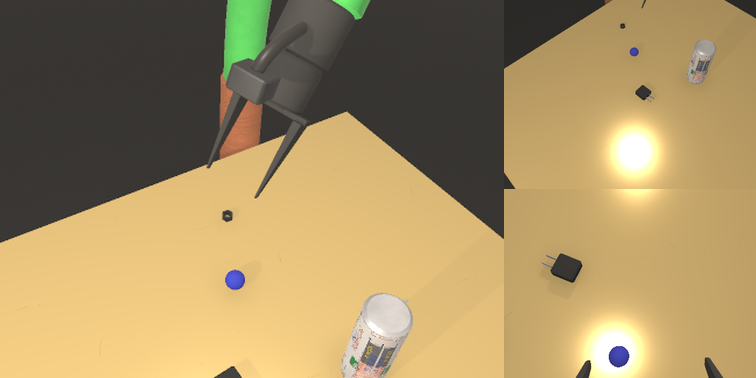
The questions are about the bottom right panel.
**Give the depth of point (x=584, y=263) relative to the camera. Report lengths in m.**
about 0.340 metres

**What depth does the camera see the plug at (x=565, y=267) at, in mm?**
about 319 millimetres

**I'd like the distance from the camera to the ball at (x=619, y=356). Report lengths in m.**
about 0.279 metres

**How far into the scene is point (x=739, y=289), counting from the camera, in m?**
about 0.347 metres

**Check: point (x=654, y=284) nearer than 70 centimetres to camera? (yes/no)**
yes

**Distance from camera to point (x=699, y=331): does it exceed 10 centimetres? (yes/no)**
yes

